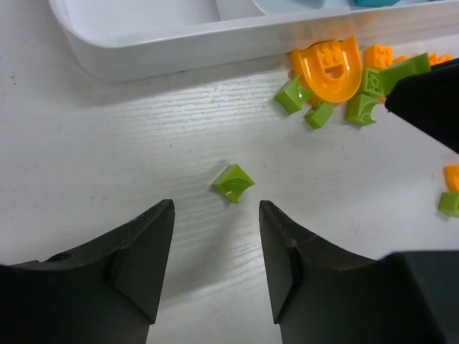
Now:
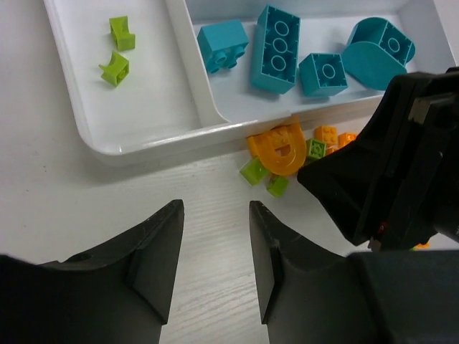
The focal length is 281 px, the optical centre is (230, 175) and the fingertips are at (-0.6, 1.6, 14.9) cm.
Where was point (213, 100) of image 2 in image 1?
out of view
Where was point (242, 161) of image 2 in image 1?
[279, 82]
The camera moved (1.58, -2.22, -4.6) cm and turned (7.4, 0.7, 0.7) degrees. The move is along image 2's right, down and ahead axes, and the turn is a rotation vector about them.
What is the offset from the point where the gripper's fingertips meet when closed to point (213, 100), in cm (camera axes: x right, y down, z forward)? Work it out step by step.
In image 1: out of view, so can't triangulate
Estimated depth: about 18.2 cm
Right of the camera = (x - centre x) * depth / focal length = (213 - 230) * 18.2 / 281 = -1.1 cm
Down from the camera = (y - centre y) * depth / focal length = (100 - 175) * 18.2 / 281 = -4.9 cm
From the fingertips = (right, down, depth) - fingertips = (-1.1, -4.9, 18.2) - (-0.6, 1.6, 14.9) = (-0.5, -6.5, 3.3) cm
Between the fingers? no
